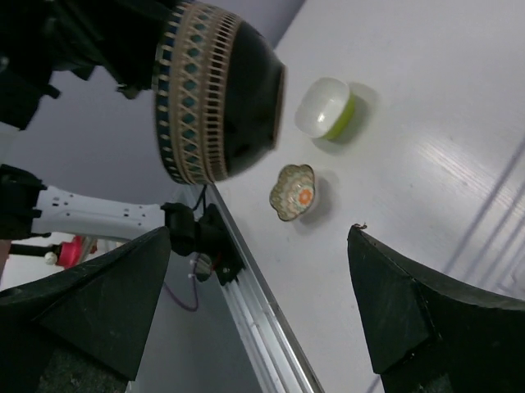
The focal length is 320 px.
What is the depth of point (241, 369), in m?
0.556
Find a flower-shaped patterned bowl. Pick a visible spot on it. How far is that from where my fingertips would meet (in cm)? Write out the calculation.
Where the fingertips would meet: pixel (257, 234), depth: about 14.9 cm
Flower-shaped patterned bowl: pixel (292, 196), depth: about 57.0 cm
Forward = object depth - fingertip depth = 57.0 - 14.9 = 42.1 cm
Right of the fingertips: about 4.7 cm
Down from the fingertips: about -1.5 cm
Distance = sqrt(forward^2 + right^2 + down^2) = sqrt(42.1^2 + 4.7^2 + (-1.5)^2) = 42.4 cm
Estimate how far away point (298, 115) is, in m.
0.571
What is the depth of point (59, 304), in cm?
7.3
